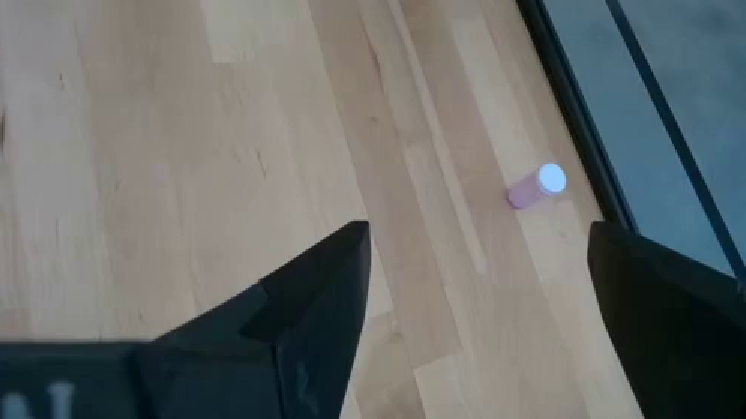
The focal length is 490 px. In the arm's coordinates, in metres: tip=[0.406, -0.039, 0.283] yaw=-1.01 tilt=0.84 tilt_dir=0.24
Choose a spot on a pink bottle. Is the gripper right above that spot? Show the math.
Pink bottle: pixel (545, 182)
Going straight down, the gripper lands at: (309, 347)
Gap right in the image ≈ 0.177 m
Gap up in the image ≈ 0.135 m
Image right, in the arm's axes = (cos(yaw), sin(yaw)) = (cos(-1.01), sin(-1.01)) = (0.532, -0.847)
Image up, in the arm's axes = (-sin(yaw), cos(yaw)) = (0.847, 0.532)
Move = gap right × image right + gap up × image up = 0.177 × (0.532, -0.847) + 0.135 × (0.847, 0.532) = (0.209, -0.078) m
Goal = tip + move = (0.406, -0.039) + (0.209, -0.078) = (0.615, -0.117) m
Distance to move = √(0.209² + (-0.078)²) = 0.223 m
Lined up (within 0.02 m)? 0.223 ≥ 0.02, so no
